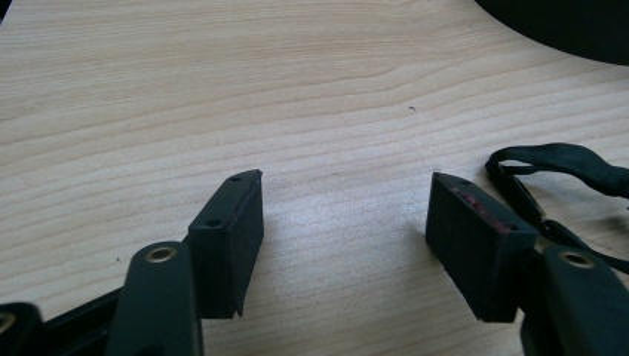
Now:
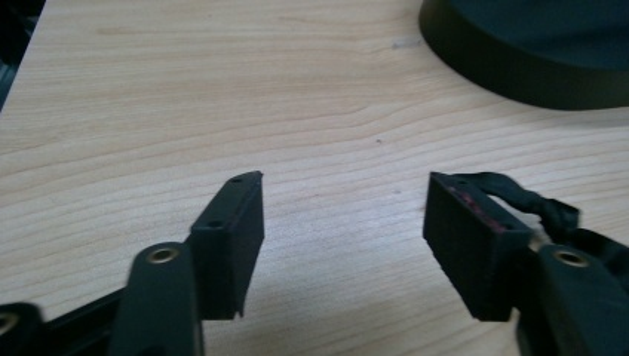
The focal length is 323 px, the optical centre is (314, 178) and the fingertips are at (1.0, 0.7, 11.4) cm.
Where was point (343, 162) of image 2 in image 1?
[368, 133]
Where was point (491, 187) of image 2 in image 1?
[566, 162]
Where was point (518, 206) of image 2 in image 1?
[600, 187]
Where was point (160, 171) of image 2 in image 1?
[150, 146]
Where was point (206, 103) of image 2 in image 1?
[206, 66]
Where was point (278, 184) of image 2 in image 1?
[289, 161]
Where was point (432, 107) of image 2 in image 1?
[477, 67]
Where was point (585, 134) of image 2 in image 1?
out of view
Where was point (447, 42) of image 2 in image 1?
out of view
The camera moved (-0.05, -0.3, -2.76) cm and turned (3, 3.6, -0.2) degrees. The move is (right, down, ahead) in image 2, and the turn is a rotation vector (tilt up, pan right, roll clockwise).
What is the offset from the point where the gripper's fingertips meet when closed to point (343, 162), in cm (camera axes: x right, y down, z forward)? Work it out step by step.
Same point in image 1: (368, 133)
Lens distortion: small
With the camera's turn undone = (368, 133) rotated by (-3, -3.6, 0.2) degrees = (347, 151)
Parallax in y = 151 - 162 = -11 px
Pixels from centre = 151 - 178 = -27 px
Depth = (focal length * move down - pixels from centre * move ahead) / parallax = (323 * (-0.3) - (-27) * (-2.76)) / (-11) = (-96.9 - 74.52) / (-11) = -171.42 / (-11) = 15.6 cm
Right of the camera = (x - centre x) * depth / focal length = (343 - 314) * 15.6 / 323 = 1.4 cm
Down from the camera = (y - centre y) * depth / focal length = (162 - 178) * 15.6 / 323 = -0.8 cm
Offset = (right, down, depth) - fingertips = (1.4, -0.8, 15.6) - (1.0, 0.7, 11.4) = (0.4, -1.5, 4.2) cm
Would the fingertips close on that exact spot? no
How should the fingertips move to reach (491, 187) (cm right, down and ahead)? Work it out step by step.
Same point in image 1: (566, 162)
Lens distortion: small
With the camera's turn undone = (566, 162) rotated by (-3, -3.6, 0.2) degrees = (535, 180)
Parallax in x = 535 - 491 = 44 px
Pixels from centre = 535 - 314 = 221 px
Depth = (focal length * move right - pixels from centre * move ahead) / parallax = (323 * (-0.05) - 221 * (-2.76)) / 44 = (-16.15 - (-609.96)) / 44 = 593.81 / 44 = 13.5 cm
Right of the camera = (x - centre x) * depth / focal length = (491 - 314) * 13.5 / 323 = 7.4 cm
Down from the camera = (y - centre y) * depth / focal length = (187 - 178) * 13.5 / 323 = 0.4 cm
Offset = (right, down, depth) - fingertips = (7.4, 0.4, 13.5) - (1.0, 0.7, 11.4) = (6.4, -0.3, 2.1) cm
Would the fingertips close on that exact spot? no
